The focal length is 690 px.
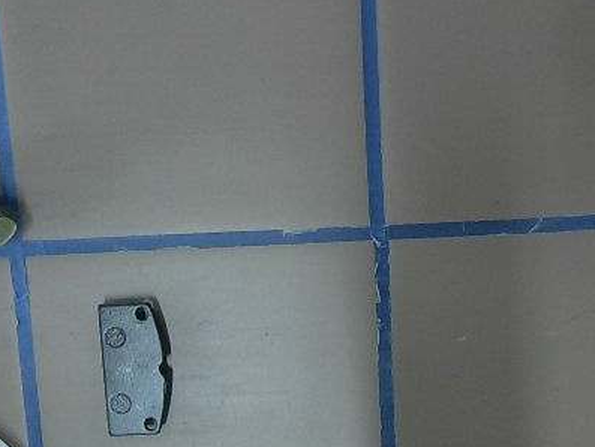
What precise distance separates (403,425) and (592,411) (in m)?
0.129

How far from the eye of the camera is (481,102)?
0.447 meters

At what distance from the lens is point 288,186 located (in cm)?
45.9

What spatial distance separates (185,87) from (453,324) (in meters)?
0.234

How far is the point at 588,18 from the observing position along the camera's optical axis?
1.441 ft

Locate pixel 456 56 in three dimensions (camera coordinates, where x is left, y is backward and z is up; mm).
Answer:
(-102, -446, 107)

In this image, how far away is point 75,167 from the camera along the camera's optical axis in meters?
0.467

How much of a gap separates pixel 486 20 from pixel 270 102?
5.78 inches

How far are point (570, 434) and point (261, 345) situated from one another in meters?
0.220

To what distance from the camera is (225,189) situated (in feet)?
1.514

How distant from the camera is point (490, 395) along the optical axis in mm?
458

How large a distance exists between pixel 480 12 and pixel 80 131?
0.877ft

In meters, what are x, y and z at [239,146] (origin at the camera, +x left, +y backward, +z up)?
(0.037, -0.459, 0.050)

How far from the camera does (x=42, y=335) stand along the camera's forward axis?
1.561ft

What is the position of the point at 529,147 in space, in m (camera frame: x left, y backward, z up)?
(-0.151, -0.446, 0.049)

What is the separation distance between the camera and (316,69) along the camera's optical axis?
1.486 ft

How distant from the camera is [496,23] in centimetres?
44.3

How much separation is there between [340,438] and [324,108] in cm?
22.2
